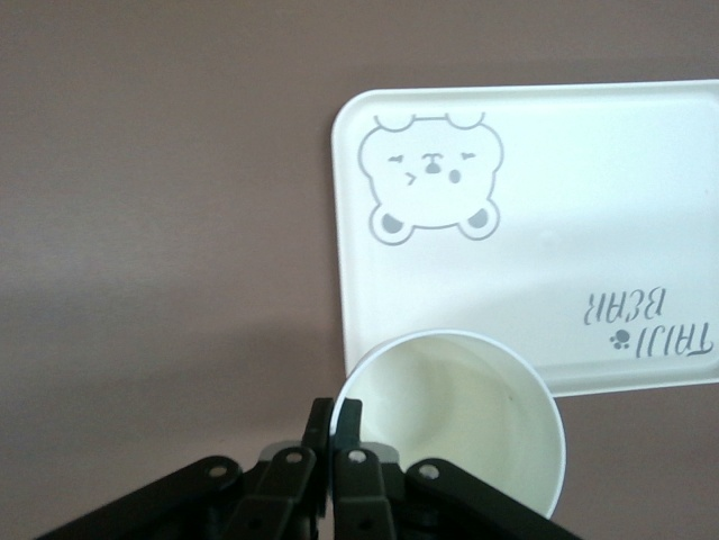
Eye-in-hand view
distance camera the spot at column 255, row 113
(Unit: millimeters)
Approximately 297 millimeters.

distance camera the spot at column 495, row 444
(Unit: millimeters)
Approximately 191 millimeters.

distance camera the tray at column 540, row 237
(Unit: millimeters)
Approximately 318 millimeters.

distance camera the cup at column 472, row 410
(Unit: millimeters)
Approximately 205 millimeters.

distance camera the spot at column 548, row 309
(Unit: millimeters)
Approximately 321 millimeters.

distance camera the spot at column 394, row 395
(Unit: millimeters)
Approximately 217 millimeters.

